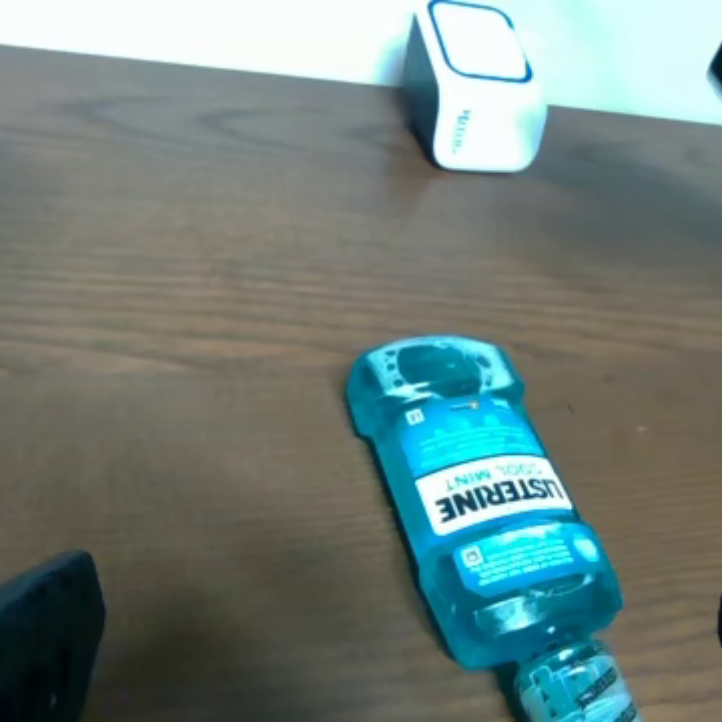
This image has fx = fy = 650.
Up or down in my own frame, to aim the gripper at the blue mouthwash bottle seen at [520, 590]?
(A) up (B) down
(B) down
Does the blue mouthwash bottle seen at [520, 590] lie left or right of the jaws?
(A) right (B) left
(A) right
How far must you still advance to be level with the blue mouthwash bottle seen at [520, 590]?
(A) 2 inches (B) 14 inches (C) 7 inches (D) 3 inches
(D) 3 inches
